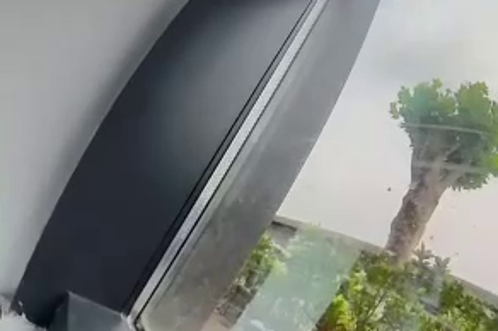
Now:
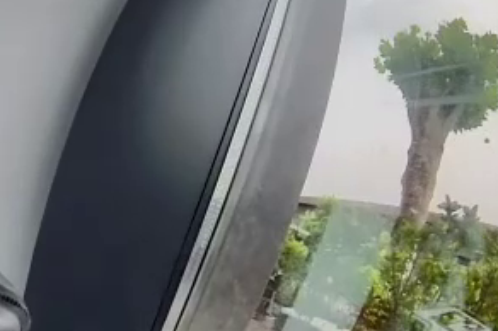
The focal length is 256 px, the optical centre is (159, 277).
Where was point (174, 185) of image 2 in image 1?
[174, 177]
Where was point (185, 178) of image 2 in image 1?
[183, 173]
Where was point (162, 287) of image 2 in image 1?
[148, 261]
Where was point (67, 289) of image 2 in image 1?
[71, 247]
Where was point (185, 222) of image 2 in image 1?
[175, 212]
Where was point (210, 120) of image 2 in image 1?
[211, 134]
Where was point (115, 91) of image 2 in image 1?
[140, 97]
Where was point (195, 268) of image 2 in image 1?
[172, 255]
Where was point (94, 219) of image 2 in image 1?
[104, 195]
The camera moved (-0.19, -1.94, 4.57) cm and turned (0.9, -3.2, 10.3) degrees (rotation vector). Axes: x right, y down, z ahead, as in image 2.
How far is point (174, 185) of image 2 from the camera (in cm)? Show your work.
Match in image 1: (174, 177)
Lens distortion: small
With the camera's turn undone = (174, 177) rotated by (-0.9, 3.2, -10.3) degrees = (170, 179)
Disparity in y = 179 - 185 = -6 px, too small to triangulate
Depth by eye ≈ 18.6 cm
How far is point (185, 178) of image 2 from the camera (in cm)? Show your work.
Match in image 1: (183, 173)
Lens distortion: small
With the camera's turn undone = (183, 173) rotated by (-0.9, 3.2, -10.3) degrees = (179, 173)
Disparity in x = 179 - 185 = -6 px, too small to triangulate
Depth by eye ≈ 18.6 cm
